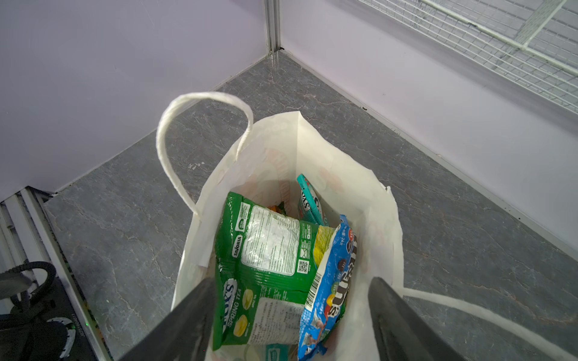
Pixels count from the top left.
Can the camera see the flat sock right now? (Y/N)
N

Is the gripper going to be short of the snacks @ (268, 250) even after moving 0.06 m in the direction it points? (Y/N)
Y

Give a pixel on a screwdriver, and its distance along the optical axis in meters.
no screwdriver visible

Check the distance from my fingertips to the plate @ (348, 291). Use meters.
not in view

